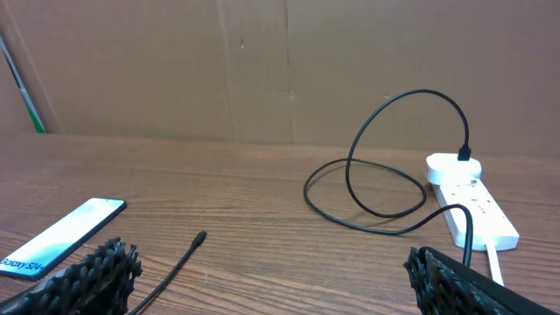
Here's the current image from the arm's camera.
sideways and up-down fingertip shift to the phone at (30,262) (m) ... left: 0.310 and down: 0.196
